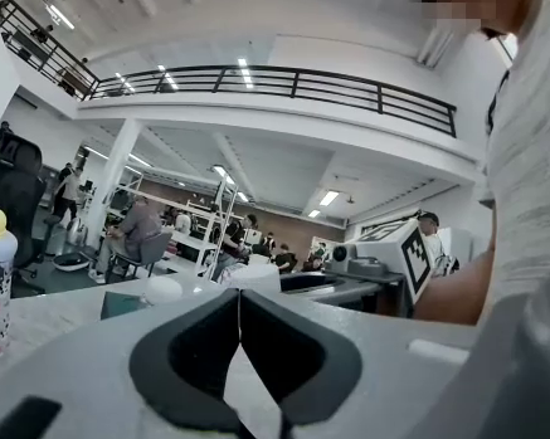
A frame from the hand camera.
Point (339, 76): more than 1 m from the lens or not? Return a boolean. True
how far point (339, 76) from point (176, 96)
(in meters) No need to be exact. 2.6 m
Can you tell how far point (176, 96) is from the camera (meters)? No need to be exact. 2.3 m
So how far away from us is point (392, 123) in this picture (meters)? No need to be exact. 2.2 m
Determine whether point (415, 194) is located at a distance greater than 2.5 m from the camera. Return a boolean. True
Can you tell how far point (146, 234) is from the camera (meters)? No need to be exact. 1.7 m
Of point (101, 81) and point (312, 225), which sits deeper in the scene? Point (312, 225)
